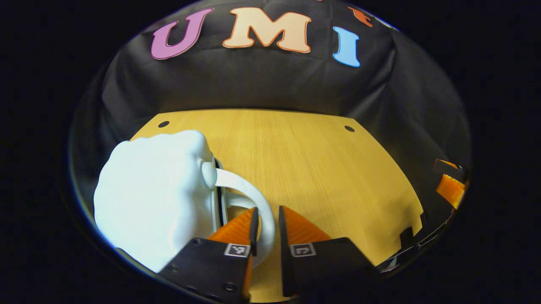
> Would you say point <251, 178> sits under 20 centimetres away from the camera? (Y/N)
N
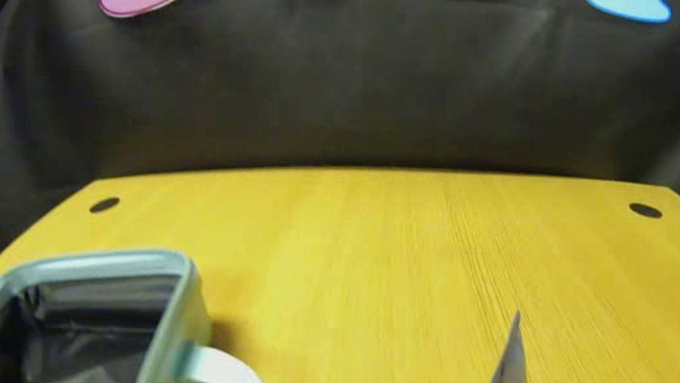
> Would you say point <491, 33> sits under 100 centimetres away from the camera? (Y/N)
Y
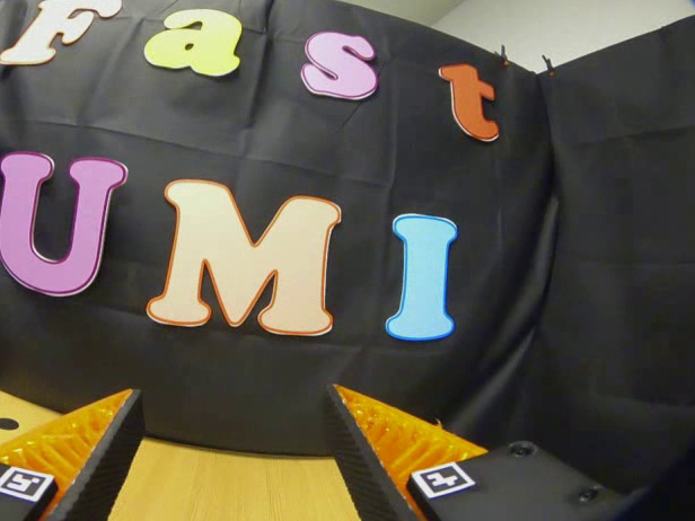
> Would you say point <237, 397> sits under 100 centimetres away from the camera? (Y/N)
Y
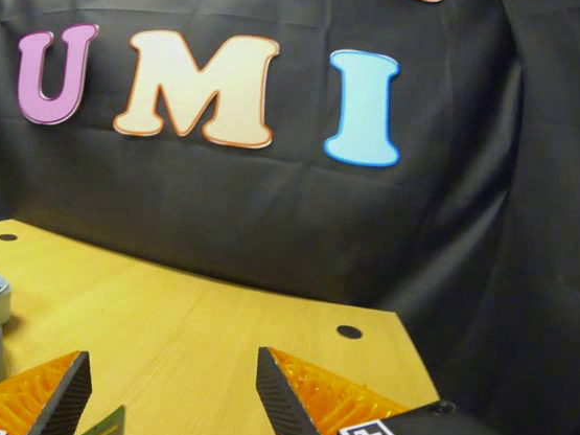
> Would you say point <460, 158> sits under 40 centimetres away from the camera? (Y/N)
N
